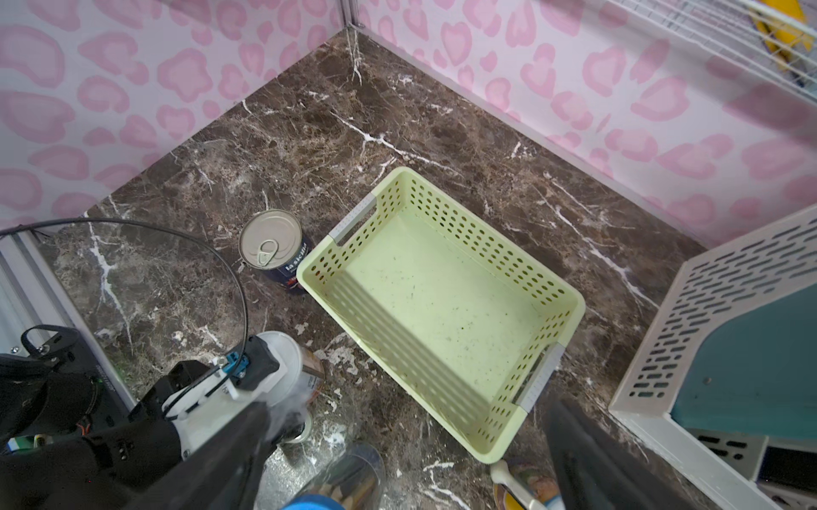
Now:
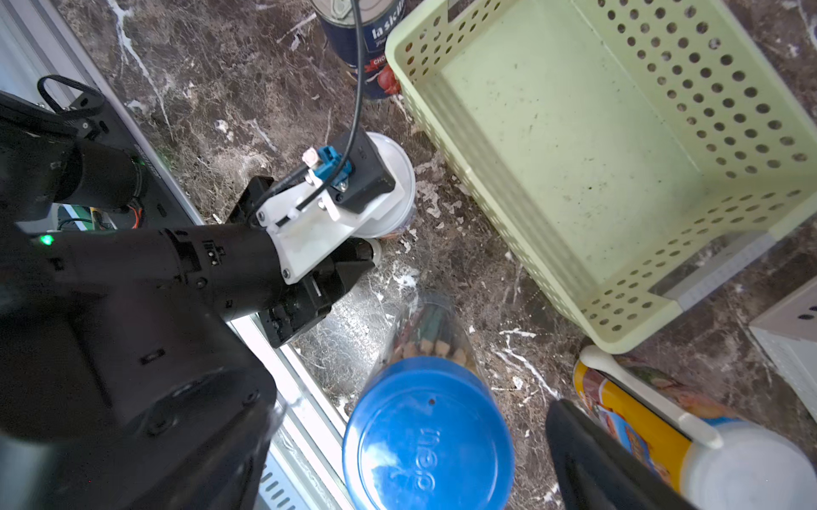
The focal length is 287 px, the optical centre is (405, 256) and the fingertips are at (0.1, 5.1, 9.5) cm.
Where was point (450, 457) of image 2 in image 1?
out of view
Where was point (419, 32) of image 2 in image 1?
[318, 259]
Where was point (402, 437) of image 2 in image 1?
out of view
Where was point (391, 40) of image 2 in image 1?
[299, 268]
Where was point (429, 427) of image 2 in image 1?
out of view
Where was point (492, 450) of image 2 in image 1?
out of view
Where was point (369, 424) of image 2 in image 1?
out of view
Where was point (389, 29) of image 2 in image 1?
[298, 263]
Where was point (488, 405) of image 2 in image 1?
out of view
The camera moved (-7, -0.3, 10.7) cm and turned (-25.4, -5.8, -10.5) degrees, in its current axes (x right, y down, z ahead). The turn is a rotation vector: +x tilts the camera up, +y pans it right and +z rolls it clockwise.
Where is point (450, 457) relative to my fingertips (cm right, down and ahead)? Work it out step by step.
In image 1: out of view, so can't triangulate
Depth by eye ≈ 10.9 cm
Right of the camera ≈ 1.7 cm
Down from the camera ≈ 7.2 cm
Offset = (right, down, depth) − fingertips = (1.7, 7.2, 10.9) − (0.1, 5.1, 9.5) = (1.6, 2.1, 1.4) cm
Between the fingers? no
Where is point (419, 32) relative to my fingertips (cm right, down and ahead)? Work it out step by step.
In image 1: (318, 259)
Lens distortion: small, but non-square pixels can throw off triangulation
Depth by eye ≈ 22.9 cm
Right of the camera ≈ 1.1 cm
Down from the camera ≈ -16.7 cm
Offset = (right, down, depth) − fingertips = (1.1, -16.7, 22.9) − (0.1, 5.1, 9.5) = (1.0, -21.8, 13.4) cm
Between the fingers? no
